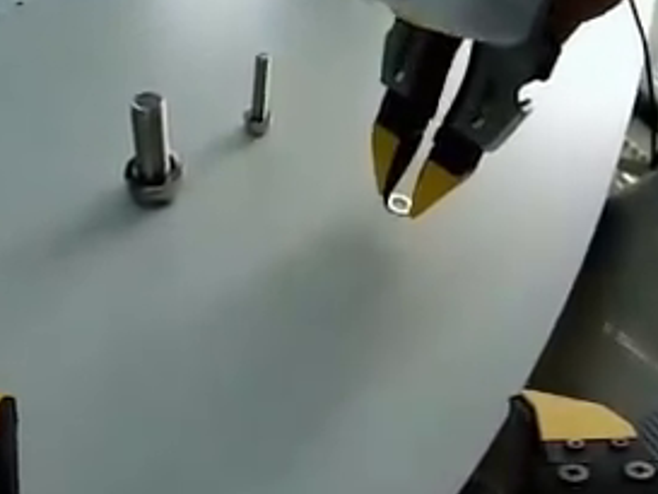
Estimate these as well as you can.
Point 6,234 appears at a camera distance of 10.0 in.
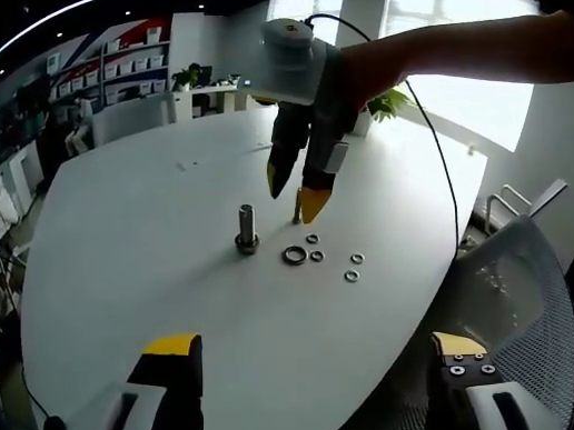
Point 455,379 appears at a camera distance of 2.1 in.
